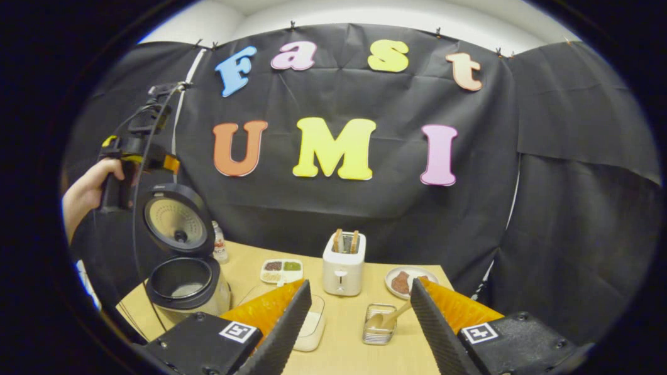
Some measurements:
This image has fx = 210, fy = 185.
What is the distance between the divided dish at (281, 269) and the plate at (413, 274), measured point to point?
(a) 0.514 m
(b) 0.800 m
Answer:
(a) 0.514 m
Could you check if the toaster at (344, 263) is closer to the camera than 1.4 m?
(a) Yes
(b) No
Answer:
(a) Yes
Length of the straight line joining pixel (289, 208) and the toaster at (344, 263)?
(a) 0.238 m
(b) 1.767 m
(c) 0.464 m
(d) 0.906 m
Answer:
(c) 0.464 m
What's the distance from my viewpoint to the plate at (413, 274)?
(a) 0.384 m
(b) 0.665 m
(c) 0.222 m
(d) 1.153 m
Answer:
(b) 0.665 m
In terms of distance to the camera, which is greater: pixel (289, 208) or the divided dish at (281, 269)?
(a) the divided dish at (281, 269)
(b) pixel (289, 208)
Answer:
(b) pixel (289, 208)
Can you tell if pixel (253, 198) is more than 0.5 m away from the camera?
(a) Yes
(b) No
Answer:
(a) Yes
